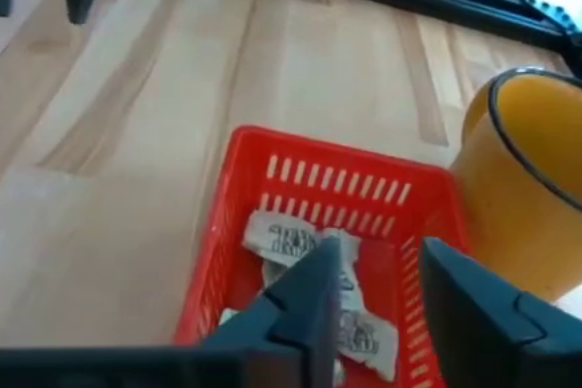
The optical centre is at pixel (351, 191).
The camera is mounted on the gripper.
(1) Measured from the camera, what are the coordinates of the amber cup along x right, y down, z forward? Please use cm.
Solution: [8.1, 0.2, 18.6]
